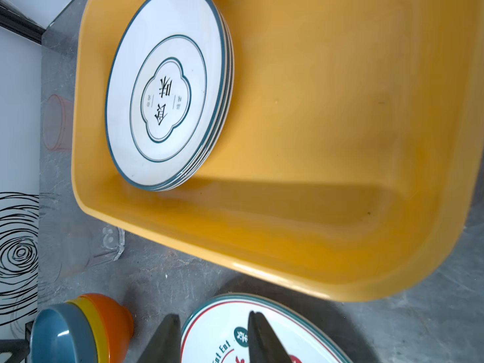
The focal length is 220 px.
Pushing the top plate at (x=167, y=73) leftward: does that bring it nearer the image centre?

No

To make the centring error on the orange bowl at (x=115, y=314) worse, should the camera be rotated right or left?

Right

